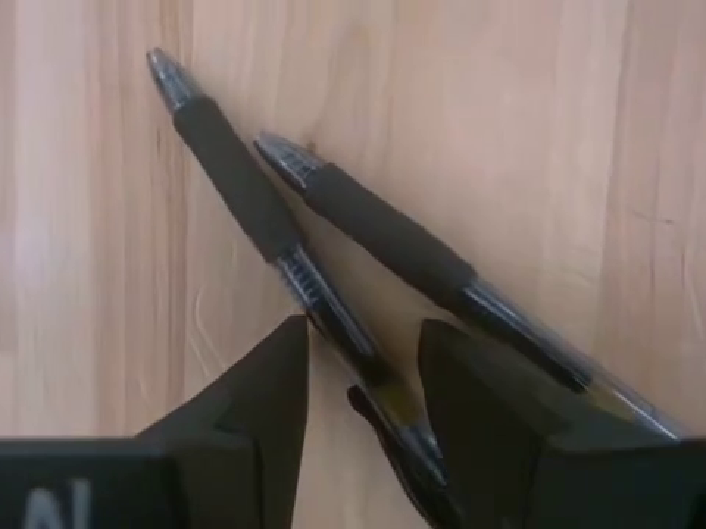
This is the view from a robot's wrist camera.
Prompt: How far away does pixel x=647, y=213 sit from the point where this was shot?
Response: 9.0 cm.

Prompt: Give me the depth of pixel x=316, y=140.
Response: 9.3 cm.

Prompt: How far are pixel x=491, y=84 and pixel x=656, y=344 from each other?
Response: 5.8 cm.

